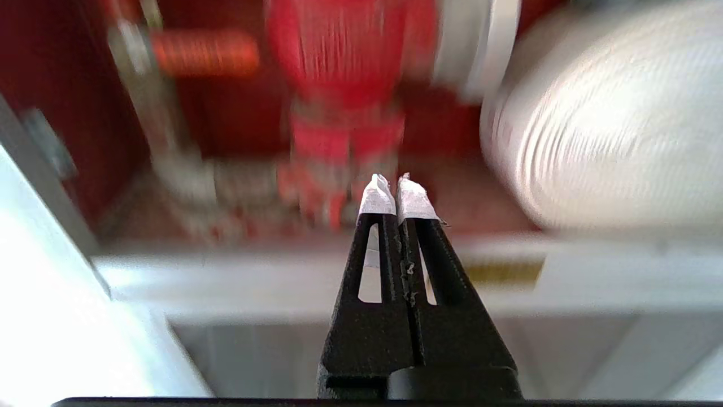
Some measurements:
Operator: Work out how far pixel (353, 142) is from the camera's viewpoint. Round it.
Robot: Approx. 11in
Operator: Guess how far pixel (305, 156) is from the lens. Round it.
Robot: Approx. 11in
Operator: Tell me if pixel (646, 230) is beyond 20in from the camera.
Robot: No
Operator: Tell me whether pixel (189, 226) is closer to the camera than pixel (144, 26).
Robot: No
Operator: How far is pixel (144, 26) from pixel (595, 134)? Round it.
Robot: Approx. 13in
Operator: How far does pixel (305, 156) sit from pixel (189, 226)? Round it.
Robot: Approx. 5in
